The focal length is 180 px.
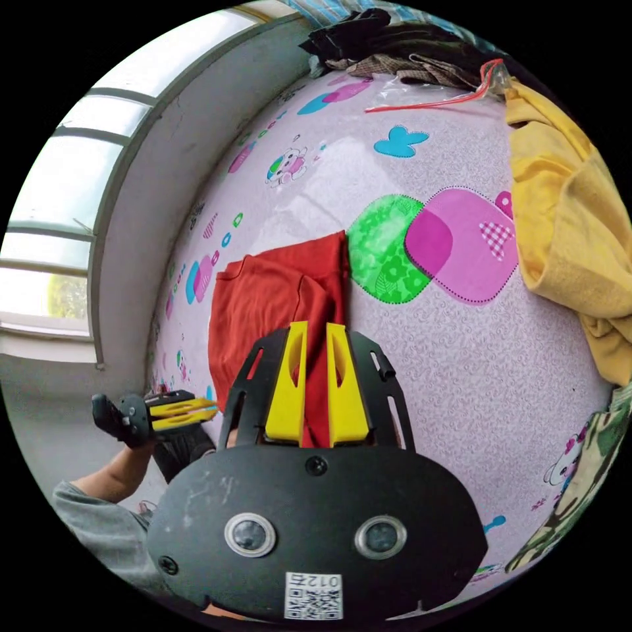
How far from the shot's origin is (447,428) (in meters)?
0.14

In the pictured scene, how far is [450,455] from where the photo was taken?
5.12 inches

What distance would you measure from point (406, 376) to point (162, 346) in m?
1.01

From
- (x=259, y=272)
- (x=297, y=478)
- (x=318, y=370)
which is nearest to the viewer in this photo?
(x=297, y=478)

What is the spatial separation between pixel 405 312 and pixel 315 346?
0.343 feet

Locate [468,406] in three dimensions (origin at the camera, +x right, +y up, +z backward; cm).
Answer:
(14.7, -8.2, -13.0)

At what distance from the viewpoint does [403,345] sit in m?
0.17

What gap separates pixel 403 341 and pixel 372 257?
0.10 metres

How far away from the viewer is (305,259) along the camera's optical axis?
9.10 inches

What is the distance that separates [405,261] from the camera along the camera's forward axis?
17.7cm

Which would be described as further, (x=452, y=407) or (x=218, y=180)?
(x=218, y=180)

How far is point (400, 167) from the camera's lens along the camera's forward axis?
17.8cm

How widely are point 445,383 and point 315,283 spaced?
173 millimetres

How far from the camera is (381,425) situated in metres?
0.06

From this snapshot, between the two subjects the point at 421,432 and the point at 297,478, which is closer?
the point at 297,478

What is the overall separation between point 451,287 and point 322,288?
137 mm

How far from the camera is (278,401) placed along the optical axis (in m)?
0.07

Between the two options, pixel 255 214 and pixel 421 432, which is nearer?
pixel 421 432

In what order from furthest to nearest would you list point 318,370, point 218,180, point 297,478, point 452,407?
point 218,180 > point 318,370 > point 452,407 > point 297,478

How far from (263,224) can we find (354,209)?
18.7 centimetres

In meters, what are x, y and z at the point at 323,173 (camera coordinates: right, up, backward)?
(0.011, 0.244, -0.246)

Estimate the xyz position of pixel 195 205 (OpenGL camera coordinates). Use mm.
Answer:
(-555, 528, -628)

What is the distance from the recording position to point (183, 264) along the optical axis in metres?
0.59
